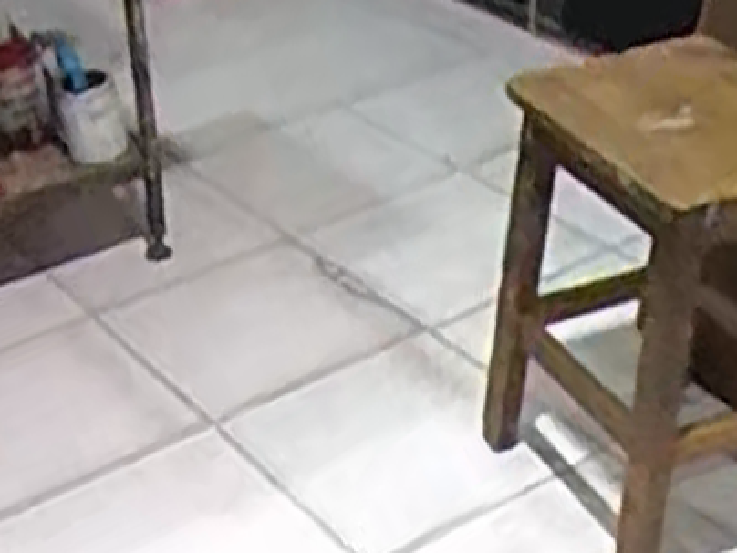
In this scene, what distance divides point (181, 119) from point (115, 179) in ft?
0.819

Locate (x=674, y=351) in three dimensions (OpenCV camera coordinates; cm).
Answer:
(34.2, 8.4, 165.3)

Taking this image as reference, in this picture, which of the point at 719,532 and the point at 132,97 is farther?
the point at 132,97

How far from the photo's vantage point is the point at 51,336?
94.95 inches

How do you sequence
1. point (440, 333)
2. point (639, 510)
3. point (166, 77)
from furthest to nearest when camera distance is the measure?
1. point (166, 77)
2. point (440, 333)
3. point (639, 510)

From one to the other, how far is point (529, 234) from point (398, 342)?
544 mm

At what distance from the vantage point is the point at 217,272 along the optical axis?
8.379ft

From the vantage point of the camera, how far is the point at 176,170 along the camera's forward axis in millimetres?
2755

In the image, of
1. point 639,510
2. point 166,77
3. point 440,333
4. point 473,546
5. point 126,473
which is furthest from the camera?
point 166,77

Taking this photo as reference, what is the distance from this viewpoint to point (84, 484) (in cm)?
214.6

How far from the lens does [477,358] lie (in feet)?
7.709

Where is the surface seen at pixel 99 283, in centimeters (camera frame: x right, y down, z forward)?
(-45.9, 1.2, 247.1)

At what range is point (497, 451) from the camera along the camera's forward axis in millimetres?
2086

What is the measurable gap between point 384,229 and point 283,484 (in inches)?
36.93

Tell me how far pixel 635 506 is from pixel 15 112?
56.52 inches

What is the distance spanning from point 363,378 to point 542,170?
2.024 ft

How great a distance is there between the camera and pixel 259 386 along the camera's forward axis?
2298 millimetres

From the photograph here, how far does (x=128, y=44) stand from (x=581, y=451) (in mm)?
1133

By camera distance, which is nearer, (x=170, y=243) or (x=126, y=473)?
(x=126, y=473)

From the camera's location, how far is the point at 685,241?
5.397ft

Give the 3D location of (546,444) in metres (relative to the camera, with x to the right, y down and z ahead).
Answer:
(0.255, 0.241, 2.112)

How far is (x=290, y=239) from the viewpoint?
2.731 metres

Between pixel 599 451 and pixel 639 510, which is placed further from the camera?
pixel 599 451
